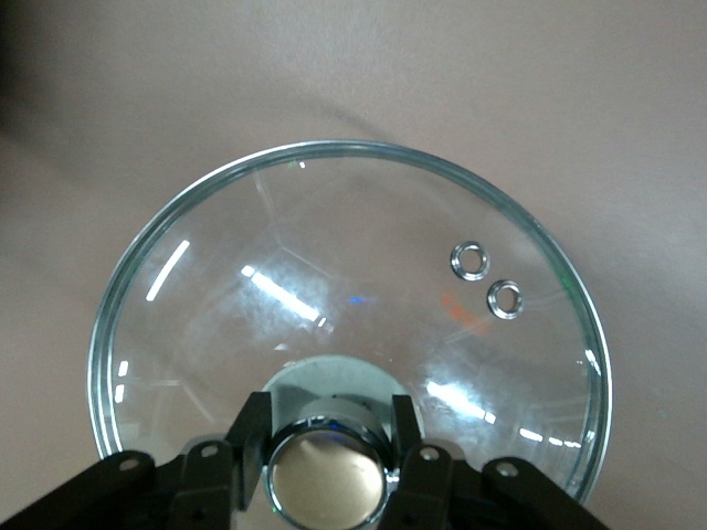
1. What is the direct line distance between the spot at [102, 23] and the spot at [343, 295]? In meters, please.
0.244 m
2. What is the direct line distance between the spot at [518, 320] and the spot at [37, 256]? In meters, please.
0.371 m
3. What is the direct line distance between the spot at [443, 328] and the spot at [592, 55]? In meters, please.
0.180 m
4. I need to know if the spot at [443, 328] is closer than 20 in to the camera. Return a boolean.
true
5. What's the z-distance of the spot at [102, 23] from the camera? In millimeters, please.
285 mm
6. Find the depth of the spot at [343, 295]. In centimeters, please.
26.0 cm
